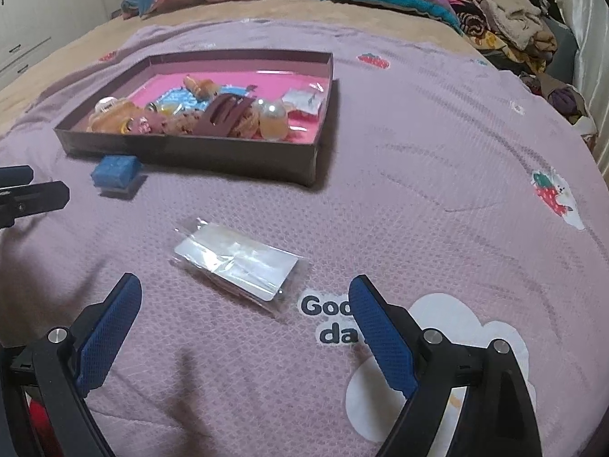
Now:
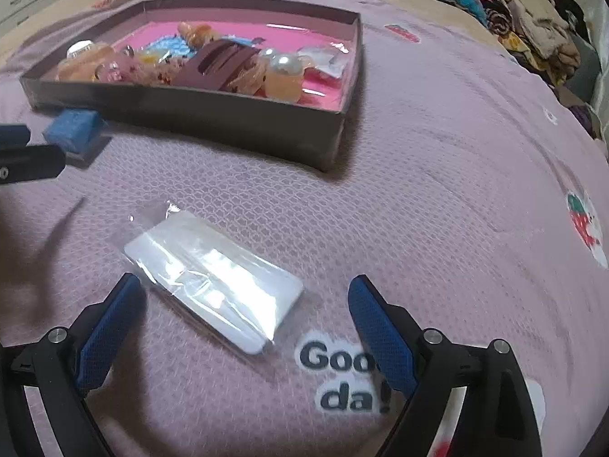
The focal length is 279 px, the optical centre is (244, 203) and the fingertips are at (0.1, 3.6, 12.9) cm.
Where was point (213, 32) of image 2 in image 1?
[215, 85]
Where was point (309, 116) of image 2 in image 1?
[292, 149]
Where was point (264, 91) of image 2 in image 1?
[260, 132]
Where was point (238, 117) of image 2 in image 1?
[242, 155]
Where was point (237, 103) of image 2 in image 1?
[241, 145]
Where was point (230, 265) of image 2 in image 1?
[248, 251]
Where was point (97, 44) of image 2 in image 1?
[120, 100]
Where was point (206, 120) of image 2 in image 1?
[220, 158]
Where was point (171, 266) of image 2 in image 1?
[208, 256]
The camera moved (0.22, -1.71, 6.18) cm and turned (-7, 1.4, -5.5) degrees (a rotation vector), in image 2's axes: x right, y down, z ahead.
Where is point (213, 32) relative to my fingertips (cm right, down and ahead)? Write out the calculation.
Match in image 1: (215, 85)
Lens distortion: too large to triangulate
Estimated depth ~ 23.7 cm
Right of the camera ~ -3.1 cm
Down from the camera ~ -16.9 cm
Offset = (right, down, depth) - fingertips = (-3.1, -16.9, 23.7) - (0.1, 3.6, 12.9) = (-3.2, -20.5, 10.8) cm
Would closing now pinch that exact spot? no
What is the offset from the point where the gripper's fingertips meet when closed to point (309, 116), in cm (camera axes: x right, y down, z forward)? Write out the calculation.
Match in image 1: (292, 149)
Lens distortion: too large to triangulate
Estimated depth ~ 12.8 cm
Right of the camera ~ 3.2 cm
Down from the camera ~ -4.2 cm
Offset = (right, down, depth) - fingertips = (3.2, -4.2, 12.8) - (0.1, 3.6, 12.9) = (3.1, -7.8, -0.1) cm
Would closing now pinch that exact spot? no
